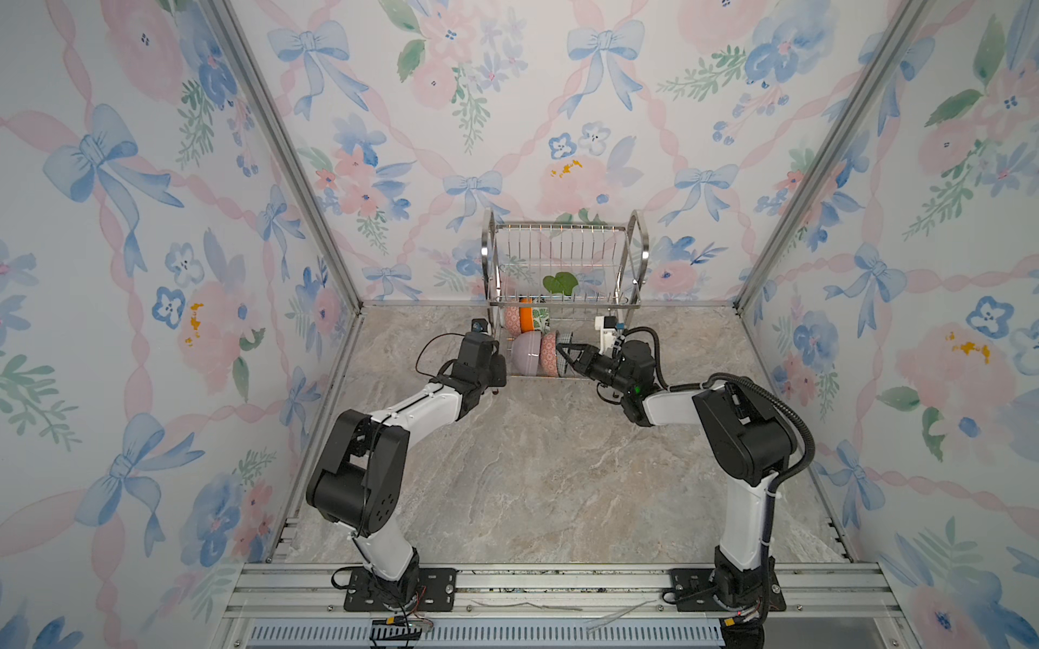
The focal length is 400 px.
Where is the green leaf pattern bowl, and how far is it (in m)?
(542, 317), 1.117 m
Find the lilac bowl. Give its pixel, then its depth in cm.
(526, 349), 94.2 cm
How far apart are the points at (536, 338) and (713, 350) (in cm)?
53.0
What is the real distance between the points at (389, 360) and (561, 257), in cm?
56.2
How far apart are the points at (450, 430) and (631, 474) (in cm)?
42.9
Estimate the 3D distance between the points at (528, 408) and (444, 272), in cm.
47.7
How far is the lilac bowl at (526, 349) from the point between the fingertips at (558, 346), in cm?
7.3
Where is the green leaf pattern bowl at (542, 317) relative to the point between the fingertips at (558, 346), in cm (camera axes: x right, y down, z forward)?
-2.9, -7.9, 17.6
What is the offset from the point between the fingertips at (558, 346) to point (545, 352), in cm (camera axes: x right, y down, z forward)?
-2.9, 1.5, 0.3
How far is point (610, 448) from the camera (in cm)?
93.9
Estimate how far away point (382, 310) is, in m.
1.224
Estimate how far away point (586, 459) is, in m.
0.923
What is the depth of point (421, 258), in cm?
114.5
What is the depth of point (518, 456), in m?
0.928
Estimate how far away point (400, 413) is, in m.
0.549
